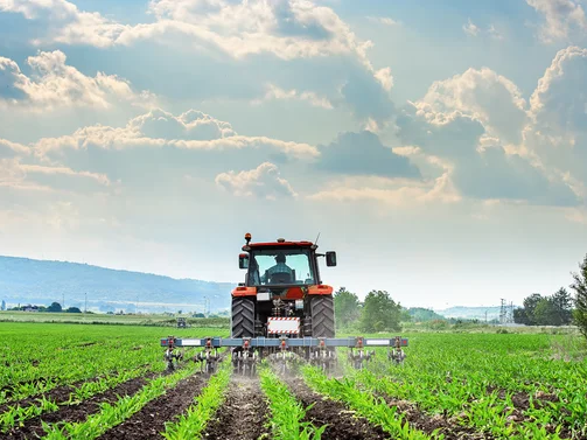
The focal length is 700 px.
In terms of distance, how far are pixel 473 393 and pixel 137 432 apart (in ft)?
19.2

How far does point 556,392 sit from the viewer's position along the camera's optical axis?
12.0 meters

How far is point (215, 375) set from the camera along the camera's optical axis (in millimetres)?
19454

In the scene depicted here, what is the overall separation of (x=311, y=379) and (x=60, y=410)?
6397mm

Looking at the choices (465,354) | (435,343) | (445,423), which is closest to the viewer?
(445,423)

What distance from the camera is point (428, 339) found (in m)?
56.4

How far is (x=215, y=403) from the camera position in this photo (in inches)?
517

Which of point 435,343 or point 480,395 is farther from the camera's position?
point 435,343

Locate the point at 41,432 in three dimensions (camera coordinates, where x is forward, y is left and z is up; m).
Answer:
(9.85, 3.54, -2.99)

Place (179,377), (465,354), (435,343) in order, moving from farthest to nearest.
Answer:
1. (435,343)
2. (465,354)
3. (179,377)

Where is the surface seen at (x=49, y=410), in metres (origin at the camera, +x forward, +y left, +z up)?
(11.99, 4.17, -3.26)

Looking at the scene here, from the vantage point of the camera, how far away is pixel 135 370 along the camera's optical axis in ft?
70.0

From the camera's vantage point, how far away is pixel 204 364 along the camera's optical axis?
76.7 feet

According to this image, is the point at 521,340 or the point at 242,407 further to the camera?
the point at 521,340

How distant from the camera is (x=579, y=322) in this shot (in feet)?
110

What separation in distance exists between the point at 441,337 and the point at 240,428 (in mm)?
51389

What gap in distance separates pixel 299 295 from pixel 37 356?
52.7ft

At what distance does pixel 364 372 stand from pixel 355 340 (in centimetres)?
221

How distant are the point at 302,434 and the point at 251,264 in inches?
491

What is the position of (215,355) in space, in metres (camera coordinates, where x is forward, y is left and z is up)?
(19.91, 2.22, -3.85)

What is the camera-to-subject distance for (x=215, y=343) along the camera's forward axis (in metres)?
18.6

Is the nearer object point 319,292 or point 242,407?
point 242,407

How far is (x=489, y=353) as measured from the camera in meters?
35.9
